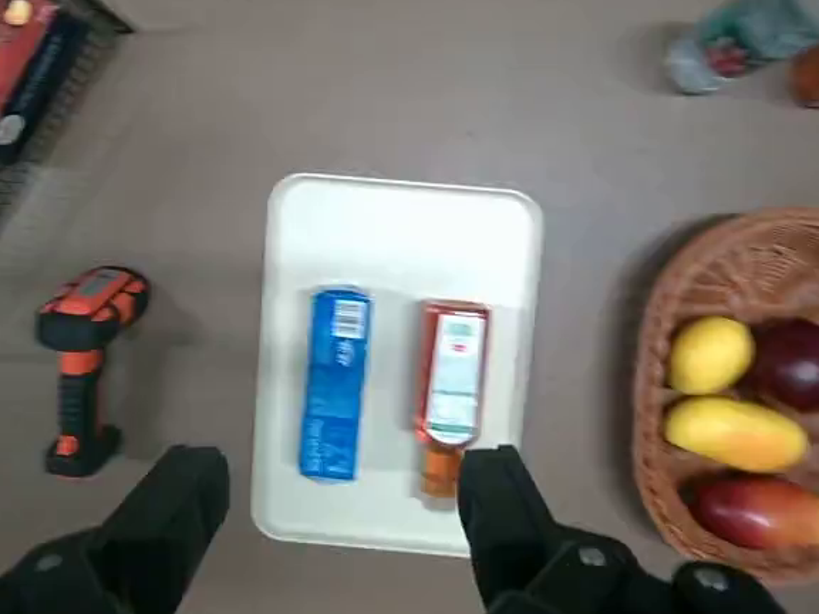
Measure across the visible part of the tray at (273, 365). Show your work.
Actual size ≈ 37.8 cm
Edge pixels: (377, 549), (408, 182)
Size in the image = sqrt((408 - 377)^2 + (549 - 182)^2) = 368 px
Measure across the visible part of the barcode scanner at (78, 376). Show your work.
Actual size ≈ 19.1 cm
Edge pixels: (58, 474), (102, 266)
Size in the image = sqrt((102 - 58)^2 + (474 - 266)^2) = 213 px
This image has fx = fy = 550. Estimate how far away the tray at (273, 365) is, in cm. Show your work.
Depth = focal length * actual size / size in the image = 550 * 37.8 / 368 = 56.5 cm
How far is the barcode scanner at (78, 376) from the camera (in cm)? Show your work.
Depth = focal length * actual size / size in the image = 550 * 19.1 / 213 = 49.3 cm
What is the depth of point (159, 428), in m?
0.570
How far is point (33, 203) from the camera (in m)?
0.553
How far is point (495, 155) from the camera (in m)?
0.527
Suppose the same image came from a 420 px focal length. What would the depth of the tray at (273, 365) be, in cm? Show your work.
Depth = focal length * actual size / size in the image = 420 * 37.8 / 368 = 43.1 cm
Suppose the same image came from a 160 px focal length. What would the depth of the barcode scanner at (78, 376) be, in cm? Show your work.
Depth = focal length * actual size / size in the image = 160 * 19.1 / 213 = 14.3 cm
